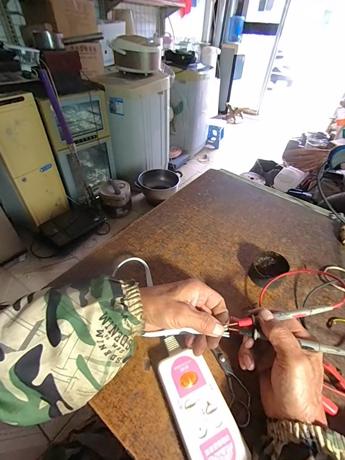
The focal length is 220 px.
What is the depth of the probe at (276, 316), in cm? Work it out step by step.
Endpoints: (229, 325), (333, 308)
True size ≈ 13.2 cm
Apparent size = sqrt((333 - 229)^2 + (325 - 308)^2) = 105 px
Depth = focal length * true size / apparent size = 220 * 13.2 / 105 = 27.7 cm
